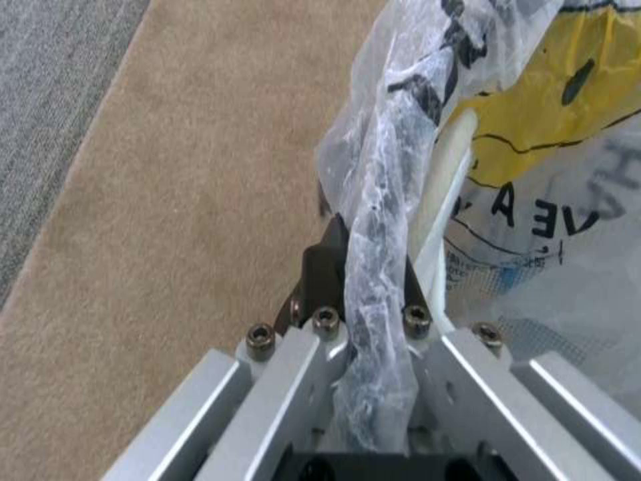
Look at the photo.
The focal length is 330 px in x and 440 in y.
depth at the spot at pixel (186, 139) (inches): 18.1
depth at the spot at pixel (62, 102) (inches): 18.4
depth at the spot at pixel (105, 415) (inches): 13.6
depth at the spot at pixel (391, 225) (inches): 4.0
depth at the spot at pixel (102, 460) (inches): 13.1
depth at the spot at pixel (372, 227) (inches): 4.0
